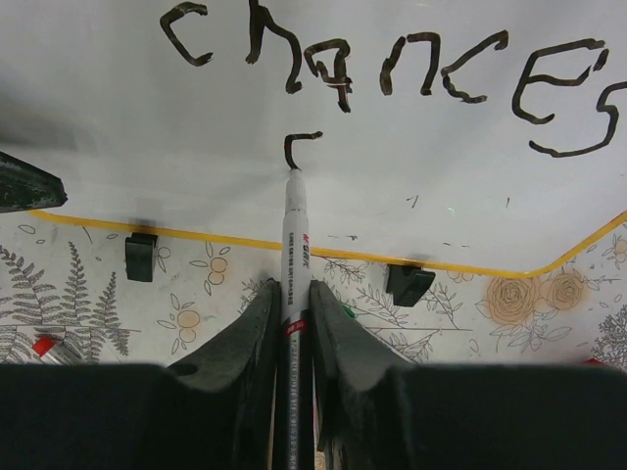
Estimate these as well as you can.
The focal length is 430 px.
<question>distance from camera to the spot at (348,258)? [centimeters] A rough figure will do.</question>
<answer>24</answer>
<question>Which is at less depth: the black marker at (294,230) or the spot at (422,231)?</question>
<answer>black marker at (294,230)</answer>
<question>From the camera, how far is the spot at (140,247)? [centimeters] A rough figure will do.</question>
<answer>21</answer>
